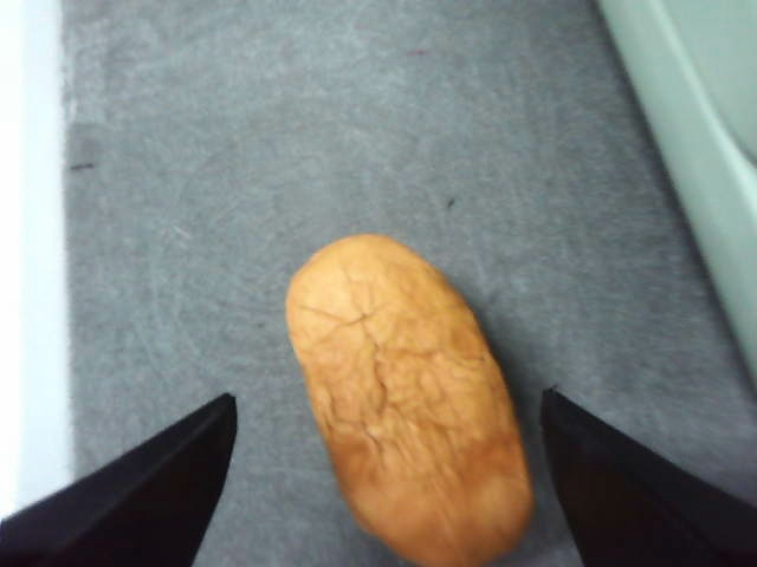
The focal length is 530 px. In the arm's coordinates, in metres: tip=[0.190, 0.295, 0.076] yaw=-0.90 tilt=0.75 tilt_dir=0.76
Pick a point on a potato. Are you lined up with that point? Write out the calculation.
Potato: at (405, 396)
Spot straight below the gripper: (393, 413)
Offset right in the image ≈ 0.003 m
Offset up in the image ≈ 0.004 m
Image right, in the arm's axes = (cos(yaw), sin(yaw)) = (cos(-0.90), sin(-0.90)) = (0.622, -0.783)
Image up, in the arm's axes = (-sin(yaw), cos(yaw)) = (0.783, 0.622)
Move = offset right * image right + offset up * image up = 0.003 * (0.622, -0.783) + 0.004 * (0.783, 0.622) = (0.005, 0.000) m
Goal = tip + move = (0.190, 0.295) + (0.005, 0.000) = (0.195, 0.295) m
Length of the move = sqrt(0.005^2 + 0.000^2) = 0.005 m
Lined up (within 0.02 m)? 0.005 < 0.02, so yes
